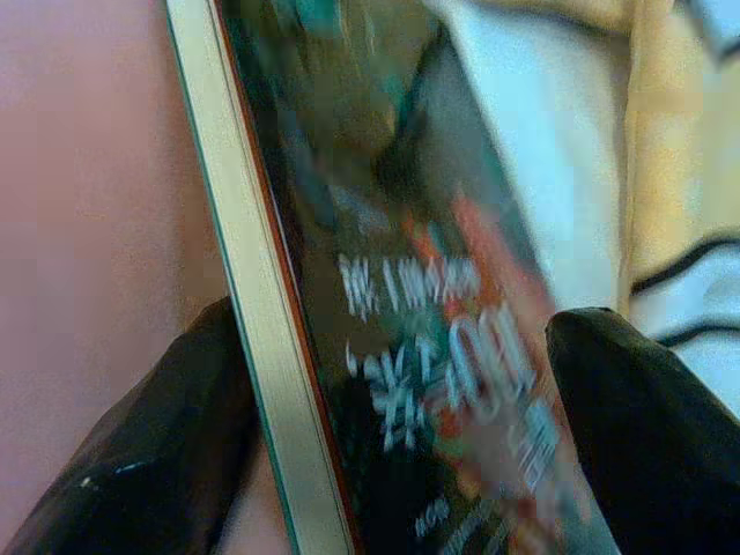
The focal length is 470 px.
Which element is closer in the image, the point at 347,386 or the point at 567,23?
the point at 347,386

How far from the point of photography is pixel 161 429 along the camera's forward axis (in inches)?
2.34

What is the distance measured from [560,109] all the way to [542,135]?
0.045 feet

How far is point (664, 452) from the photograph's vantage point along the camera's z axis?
2.51 inches

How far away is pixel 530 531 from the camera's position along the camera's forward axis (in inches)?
4.00

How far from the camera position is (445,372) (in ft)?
0.313

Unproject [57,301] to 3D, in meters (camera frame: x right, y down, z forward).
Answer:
(-0.059, 0.004, 0.087)

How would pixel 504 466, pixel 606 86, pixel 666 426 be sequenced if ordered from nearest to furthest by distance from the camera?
1. pixel 666 426
2. pixel 504 466
3. pixel 606 86

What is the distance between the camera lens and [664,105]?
167 millimetres

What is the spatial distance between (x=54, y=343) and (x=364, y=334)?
5.7 centimetres

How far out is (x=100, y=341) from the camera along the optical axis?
86mm

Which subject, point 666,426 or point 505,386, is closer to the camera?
point 666,426

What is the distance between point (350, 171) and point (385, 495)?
5.9 cm

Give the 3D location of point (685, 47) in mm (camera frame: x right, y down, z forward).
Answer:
(115, -85, 169)

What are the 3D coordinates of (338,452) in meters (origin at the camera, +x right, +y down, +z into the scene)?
(-0.005, 0.025, 0.069)

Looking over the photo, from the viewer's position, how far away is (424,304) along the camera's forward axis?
0.099 m

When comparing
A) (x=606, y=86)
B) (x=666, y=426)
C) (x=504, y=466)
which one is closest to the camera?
(x=666, y=426)

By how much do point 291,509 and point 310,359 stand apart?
21 millimetres

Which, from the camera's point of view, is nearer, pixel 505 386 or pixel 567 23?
pixel 505 386

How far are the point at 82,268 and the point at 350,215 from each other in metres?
0.052

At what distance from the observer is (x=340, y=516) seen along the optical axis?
0.068m

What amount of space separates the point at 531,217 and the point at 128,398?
153 millimetres

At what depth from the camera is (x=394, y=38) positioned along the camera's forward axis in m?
0.129
